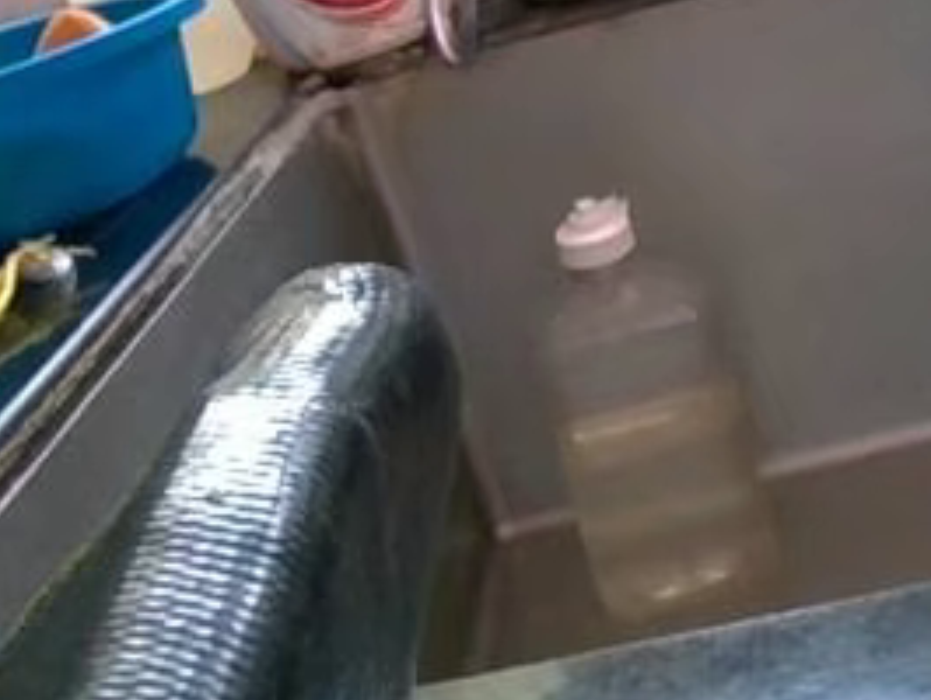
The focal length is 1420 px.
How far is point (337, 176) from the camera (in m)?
0.547
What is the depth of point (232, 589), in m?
0.062
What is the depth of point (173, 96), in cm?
47.1
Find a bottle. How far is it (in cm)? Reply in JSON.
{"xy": [659, 446], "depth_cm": 55.5}
